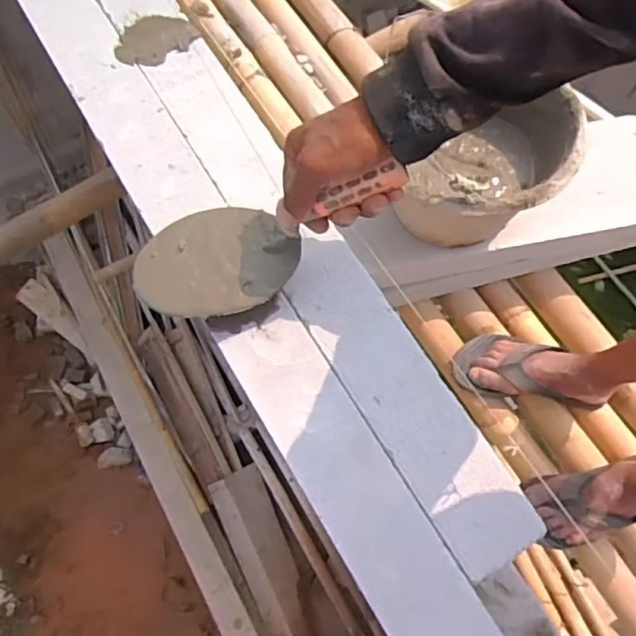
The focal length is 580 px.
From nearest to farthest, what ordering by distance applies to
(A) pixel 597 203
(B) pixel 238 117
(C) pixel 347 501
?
(C) pixel 347 501, (B) pixel 238 117, (A) pixel 597 203

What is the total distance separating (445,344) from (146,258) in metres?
0.626

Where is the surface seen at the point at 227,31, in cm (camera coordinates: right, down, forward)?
(-19.4, -61.3, 121.9)

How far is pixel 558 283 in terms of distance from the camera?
40.11 inches

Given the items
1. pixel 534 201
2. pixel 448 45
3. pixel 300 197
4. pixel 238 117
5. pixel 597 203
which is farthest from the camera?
pixel 597 203

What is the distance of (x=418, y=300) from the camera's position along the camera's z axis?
1.009 meters

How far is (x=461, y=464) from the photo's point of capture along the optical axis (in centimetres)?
47.1

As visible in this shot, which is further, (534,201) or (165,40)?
(534,201)

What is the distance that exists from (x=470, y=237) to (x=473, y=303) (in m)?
0.184

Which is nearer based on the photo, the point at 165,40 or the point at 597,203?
the point at 165,40

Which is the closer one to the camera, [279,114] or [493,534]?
[493,534]

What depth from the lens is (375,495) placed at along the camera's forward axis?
0.465m

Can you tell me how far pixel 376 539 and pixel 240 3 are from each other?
1.189 meters

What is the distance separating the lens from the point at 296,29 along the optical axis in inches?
48.64

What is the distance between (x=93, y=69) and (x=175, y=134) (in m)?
0.125

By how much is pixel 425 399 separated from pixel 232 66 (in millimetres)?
921

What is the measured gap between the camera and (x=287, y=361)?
1.630 ft

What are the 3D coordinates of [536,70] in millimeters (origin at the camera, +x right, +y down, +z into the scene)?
(133, -151, 345)

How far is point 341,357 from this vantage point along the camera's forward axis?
1.639 ft

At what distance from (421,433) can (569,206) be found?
1.918 ft

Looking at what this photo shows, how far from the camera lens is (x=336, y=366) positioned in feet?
1.629

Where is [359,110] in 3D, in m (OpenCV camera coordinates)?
(0.027, -0.138, 0.378)

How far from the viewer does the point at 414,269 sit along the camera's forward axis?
0.914 metres
